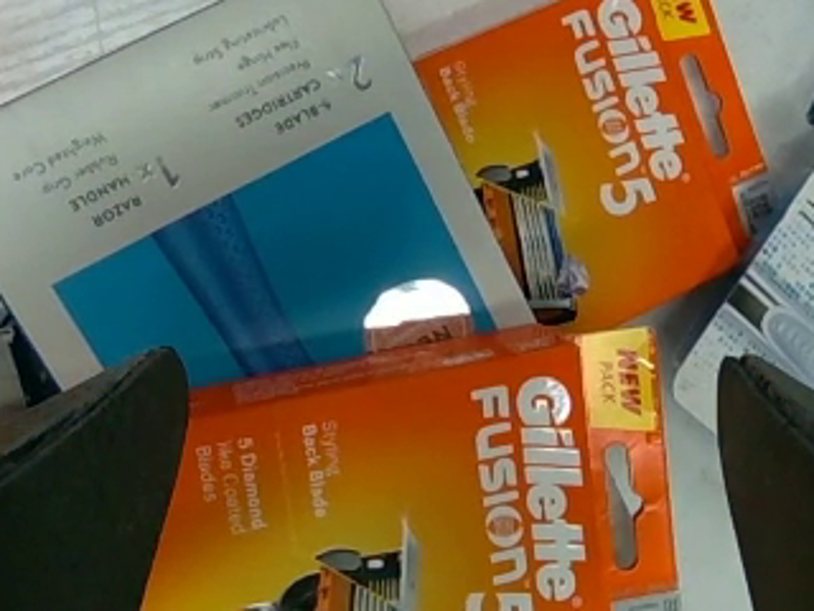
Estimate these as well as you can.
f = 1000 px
If this photo were placed immediately to the right of another photo, would the small orange box at x=591, y=115 be closer to the join than to this photo's outer edge?
Answer: No
Sweeping sideways from the photo's centre, which direction gets you to the edge without ever passing the small orange box at x=591, y=115, left or right?
Answer: Left
